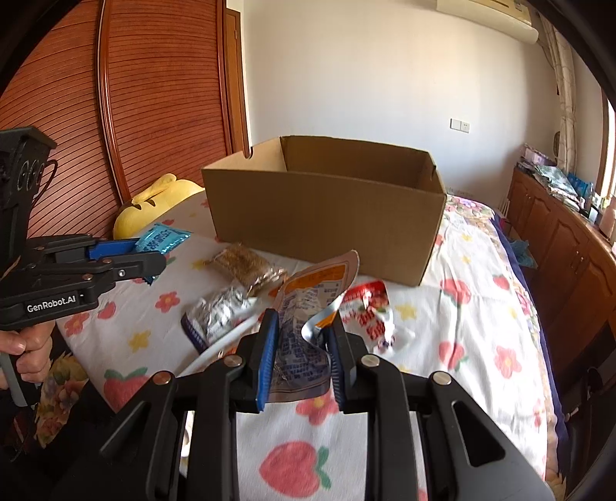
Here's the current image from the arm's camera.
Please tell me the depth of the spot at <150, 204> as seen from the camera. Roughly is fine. approx. 66 cm
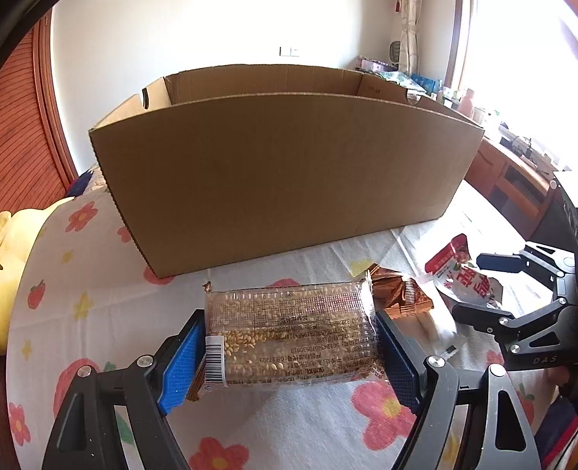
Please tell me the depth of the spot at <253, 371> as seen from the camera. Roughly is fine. approx. 8 cm
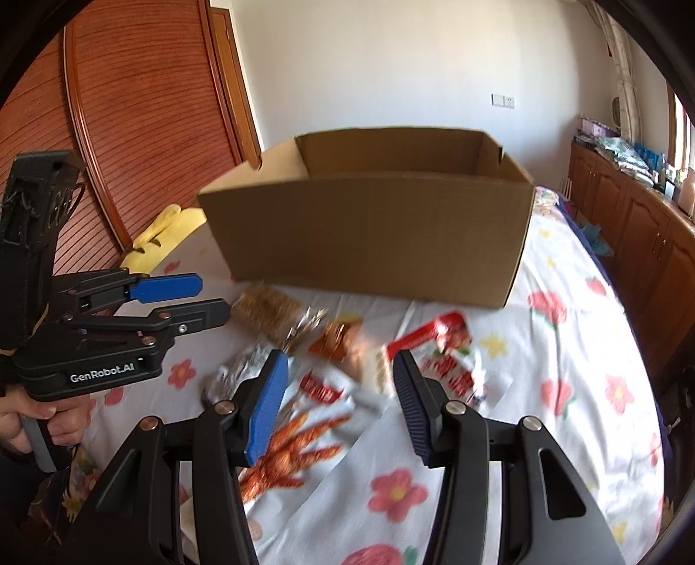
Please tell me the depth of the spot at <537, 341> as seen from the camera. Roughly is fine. approx. 18 cm
